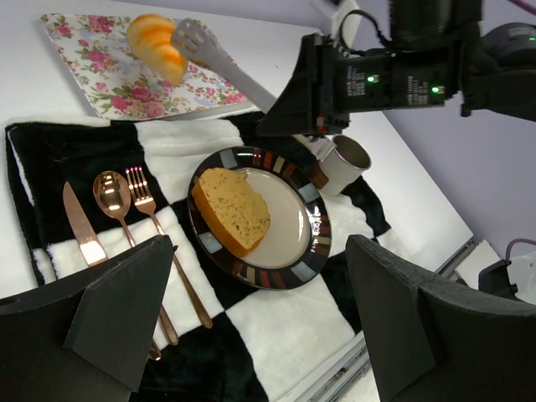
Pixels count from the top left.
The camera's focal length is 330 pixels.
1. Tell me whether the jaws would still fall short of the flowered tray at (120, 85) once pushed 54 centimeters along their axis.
no
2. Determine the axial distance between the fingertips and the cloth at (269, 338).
Counting only the direction the gripper points, the cloth is ahead of the jaw tips by 4.0 centimeters.
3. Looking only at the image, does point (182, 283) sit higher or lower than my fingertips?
Point (182, 283) is lower in the image.
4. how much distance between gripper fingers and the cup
The distance from the fingertips to the cup is 38.6 centimeters.
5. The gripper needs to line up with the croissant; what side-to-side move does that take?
I need to move sideways to line up with the croissant, and the move is 15.3 centimeters to the left.
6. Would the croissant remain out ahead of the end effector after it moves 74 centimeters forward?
no
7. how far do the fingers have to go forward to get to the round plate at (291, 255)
The along-axis distance from the fingertips to the round plate works out to 15.5 centimeters.
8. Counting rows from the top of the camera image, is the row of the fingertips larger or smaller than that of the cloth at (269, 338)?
The row number is smaller for the fingertips.
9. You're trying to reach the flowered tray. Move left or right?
Relative to my fingers, the flowered tray is on my left.
